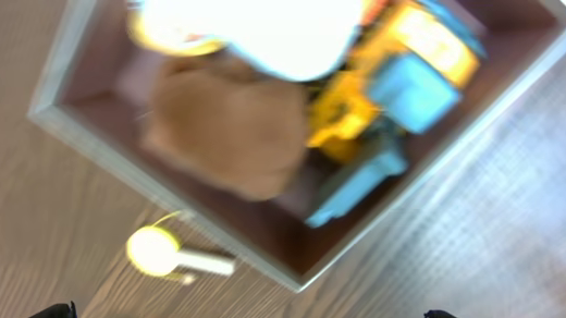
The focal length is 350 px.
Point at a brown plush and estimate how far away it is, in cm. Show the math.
Pixel: (229, 124)
Endpoints: (153, 92), (303, 155)
Size in the image = √((303 - 153)² + (155 - 92)²) = 163 px
Real size ≈ 9.6 cm
Distance = focal length · real size / size in the image = 350 · 9.6 / 163 = 20.6 cm
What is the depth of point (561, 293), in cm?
29.8
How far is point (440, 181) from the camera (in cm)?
27.4
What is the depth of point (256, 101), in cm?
19.4
